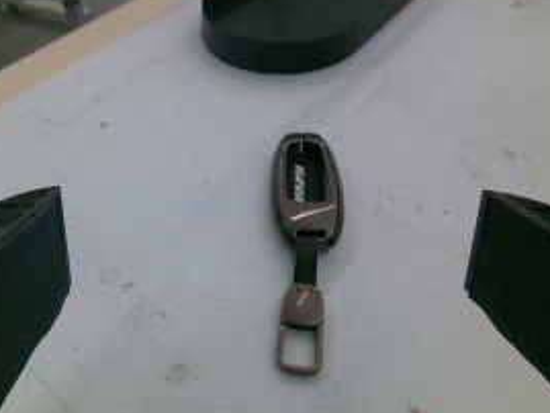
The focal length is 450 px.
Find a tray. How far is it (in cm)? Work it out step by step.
Location: (297, 7)
Opposite edges: (203, 6), (403, 6)
Apparent span = 403 - 203 = 200 px
Physical span ≈ 19.0 cm
Distance from the camera = focal length · physical span / apparent span = 450 · 19.0 / 200 = 42.8 cm
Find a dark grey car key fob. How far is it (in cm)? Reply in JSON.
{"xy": [305, 178], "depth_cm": 27.1}
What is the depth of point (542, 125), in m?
0.310
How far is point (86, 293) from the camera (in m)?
0.240
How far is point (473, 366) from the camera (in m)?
0.202
